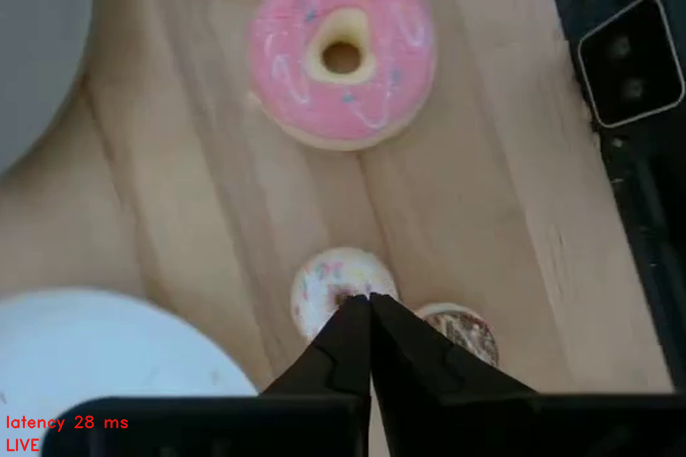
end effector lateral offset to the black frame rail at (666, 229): right 15.1 centimetres
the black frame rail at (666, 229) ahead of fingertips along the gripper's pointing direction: 8.6 centimetres
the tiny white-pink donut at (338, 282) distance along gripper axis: 6.8 centimetres
